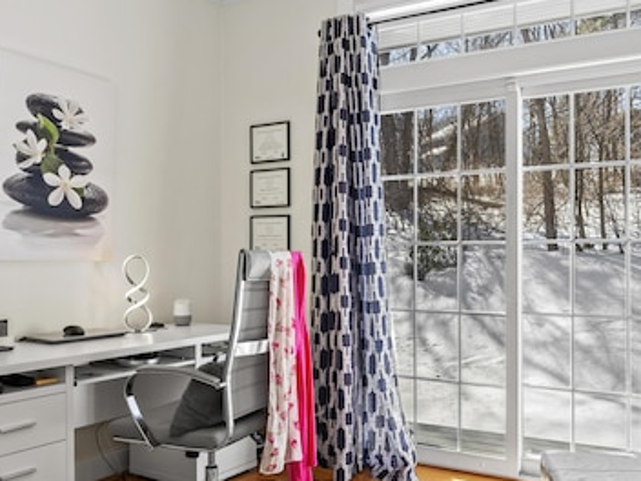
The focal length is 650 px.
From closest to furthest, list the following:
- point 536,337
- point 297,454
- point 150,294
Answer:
point 297,454 < point 536,337 < point 150,294

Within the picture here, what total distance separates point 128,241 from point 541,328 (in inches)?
95.0

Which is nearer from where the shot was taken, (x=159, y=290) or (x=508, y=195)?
(x=508, y=195)

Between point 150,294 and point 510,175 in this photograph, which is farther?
point 150,294

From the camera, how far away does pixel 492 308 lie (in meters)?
3.52

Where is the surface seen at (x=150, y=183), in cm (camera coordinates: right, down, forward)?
(-100, -34, 412)

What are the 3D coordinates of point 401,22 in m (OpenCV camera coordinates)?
(0.49, -1.29, 3.84)

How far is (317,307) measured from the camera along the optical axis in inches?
149

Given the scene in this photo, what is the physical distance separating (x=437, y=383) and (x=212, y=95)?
7.93 feet

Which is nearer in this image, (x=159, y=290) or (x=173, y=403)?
(x=173, y=403)

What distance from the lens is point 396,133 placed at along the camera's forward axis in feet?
12.8

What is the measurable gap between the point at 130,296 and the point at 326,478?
5.07ft

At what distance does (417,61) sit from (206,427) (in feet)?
7.65

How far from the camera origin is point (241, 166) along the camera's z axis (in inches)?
176

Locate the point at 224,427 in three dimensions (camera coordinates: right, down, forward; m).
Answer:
(-0.38, 0.76, 2.71)

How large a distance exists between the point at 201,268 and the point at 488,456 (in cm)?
218

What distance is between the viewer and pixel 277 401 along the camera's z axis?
2.81m

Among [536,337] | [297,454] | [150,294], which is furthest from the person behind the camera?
[150,294]

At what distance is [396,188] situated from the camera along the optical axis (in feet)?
12.8

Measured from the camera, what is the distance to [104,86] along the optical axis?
3.85 m

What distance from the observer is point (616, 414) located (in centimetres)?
312

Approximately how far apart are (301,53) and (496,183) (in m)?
1.53

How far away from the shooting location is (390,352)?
3.66 meters
